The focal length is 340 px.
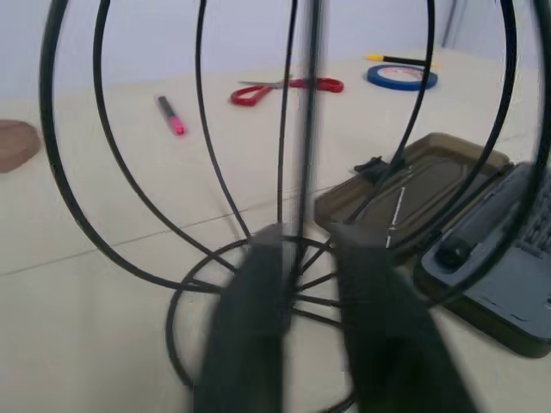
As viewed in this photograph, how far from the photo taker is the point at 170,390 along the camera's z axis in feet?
0.528

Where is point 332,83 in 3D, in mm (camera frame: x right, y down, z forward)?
(96, -201, 550)

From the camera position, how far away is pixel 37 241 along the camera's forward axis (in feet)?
0.807

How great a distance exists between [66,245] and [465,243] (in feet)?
0.887

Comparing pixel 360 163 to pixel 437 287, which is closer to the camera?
pixel 437 287

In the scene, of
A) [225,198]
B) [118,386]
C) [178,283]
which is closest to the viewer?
[118,386]

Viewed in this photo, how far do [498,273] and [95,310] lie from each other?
0.238 metres

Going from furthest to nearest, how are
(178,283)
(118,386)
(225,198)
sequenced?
(225,198) > (178,283) > (118,386)

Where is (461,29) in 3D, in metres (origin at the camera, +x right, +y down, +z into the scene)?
(0.574, -0.546, 1.028)

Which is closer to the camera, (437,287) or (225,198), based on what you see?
(437,287)

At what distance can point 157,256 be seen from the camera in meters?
0.234

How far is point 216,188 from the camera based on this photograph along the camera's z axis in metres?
0.305

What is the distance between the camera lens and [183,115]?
0.443 metres

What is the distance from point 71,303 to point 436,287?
0.217 m

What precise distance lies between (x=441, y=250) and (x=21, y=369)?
9.53 inches

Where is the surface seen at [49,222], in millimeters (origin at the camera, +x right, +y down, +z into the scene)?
(-175, 12, 265)

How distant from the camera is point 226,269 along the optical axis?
0.226 m

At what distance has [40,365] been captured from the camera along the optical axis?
17.2cm

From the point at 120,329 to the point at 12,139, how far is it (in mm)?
289

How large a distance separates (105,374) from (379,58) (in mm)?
709

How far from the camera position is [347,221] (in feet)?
0.851

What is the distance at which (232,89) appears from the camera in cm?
53.2

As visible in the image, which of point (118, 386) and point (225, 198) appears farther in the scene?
point (225, 198)
